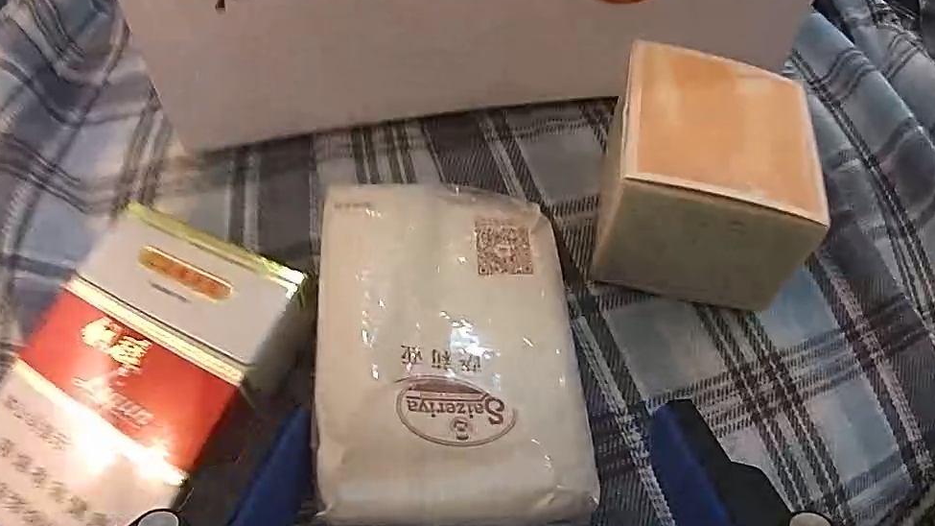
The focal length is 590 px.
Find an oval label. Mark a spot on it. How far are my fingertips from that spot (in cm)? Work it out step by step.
Where the fingertips would meet: at (483, 406), depth ≈ 13.1 cm
Oval label: at (456, 413), depth ≈ 10.8 cm
Ahead = object depth - fingertip depth = 10.8 - 13.1 = -2.3 cm
Right of the fingertips ≈ -0.5 cm
Down from the fingertips ≈ -0.5 cm
Straight-line distance = sqrt(ahead^2 + right^2 + down^2) = sqrt((-2.3)^2 + (-0.5)^2 + (-0.5)^2) = 2.4 cm
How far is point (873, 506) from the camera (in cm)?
12.2
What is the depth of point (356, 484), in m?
0.099
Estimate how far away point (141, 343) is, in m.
0.112
